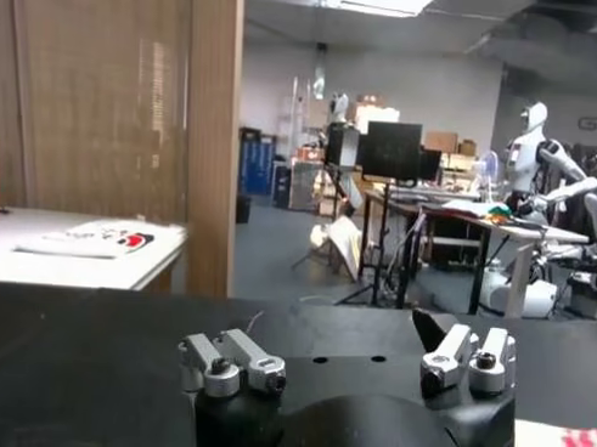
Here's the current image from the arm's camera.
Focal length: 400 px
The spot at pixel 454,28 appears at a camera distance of 6.51m.
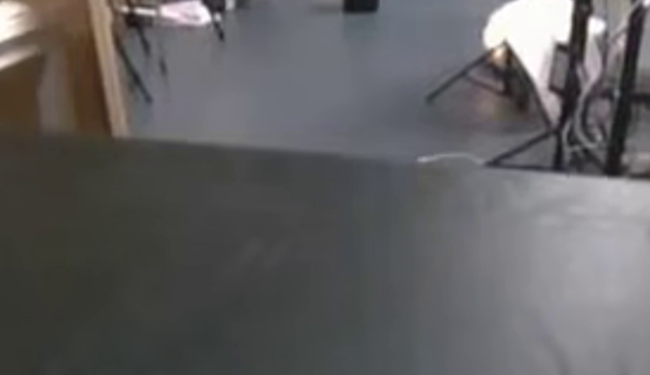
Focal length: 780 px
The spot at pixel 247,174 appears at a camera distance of 0.59m.
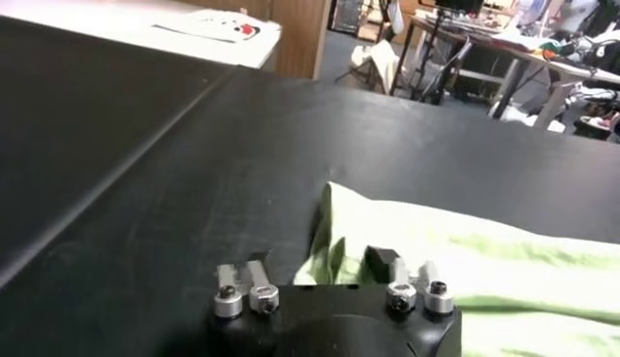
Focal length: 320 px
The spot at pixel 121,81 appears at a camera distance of 0.43m.
